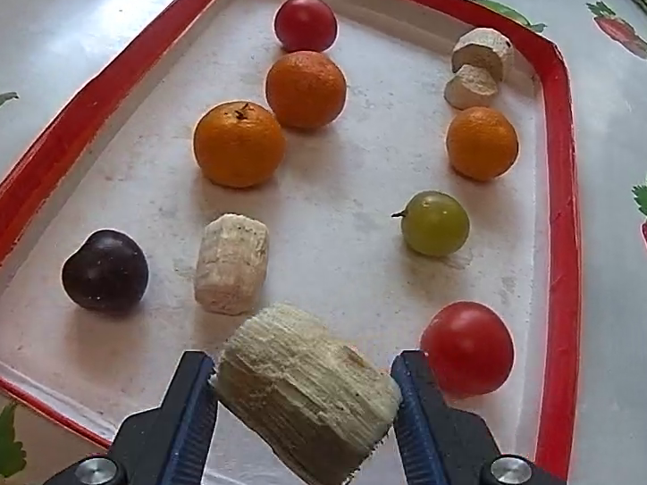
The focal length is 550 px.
Relative to the camera, where is the dark plum? Axes are x right, y down, z forward; units are m.
(-0.061, 0.015, 0.164)

Report the vector from the camera to the green grape as three numbers in m, with axes x right, y down, z forward.
(0.052, 0.000, 0.207)

Tell me the coordinates of the pale beige fruit chunk in the camera's frame of reference, where the axes are x right, y down, z forward, in m.
(0.001, 0.035, 0.103)

